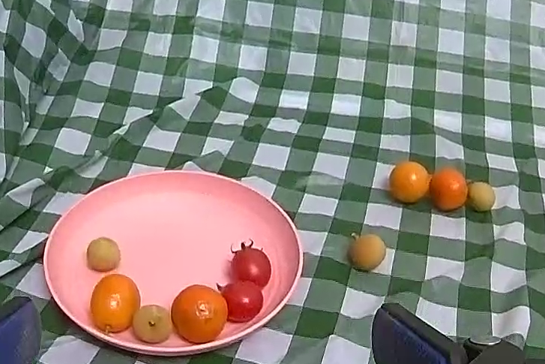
I'd like to know the width of the orange fruit at (198, 310).
A: 5.4 cm
B: 2.7 cm
C: 3.8 cm

C

I'd like the distance from the camera to the red tomato at (252, 266).
A: 41.0 cm
B: 81.5 cm

A

which one closer to camera, the orange fruit at (198, 310) or the yellowish fruit at (369, 249)?
A: the orange fruit
B: the yellowish fruit

A

